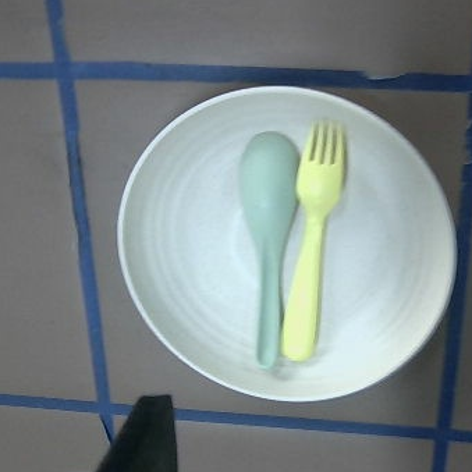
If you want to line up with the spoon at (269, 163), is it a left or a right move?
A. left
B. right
A
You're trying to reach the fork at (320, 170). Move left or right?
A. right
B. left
B
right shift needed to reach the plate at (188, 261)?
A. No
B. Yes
A
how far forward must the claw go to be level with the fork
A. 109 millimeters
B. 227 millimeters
B
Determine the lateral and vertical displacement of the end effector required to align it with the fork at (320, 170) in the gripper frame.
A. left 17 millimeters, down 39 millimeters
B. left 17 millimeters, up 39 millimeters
B
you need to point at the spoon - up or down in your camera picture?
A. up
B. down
A
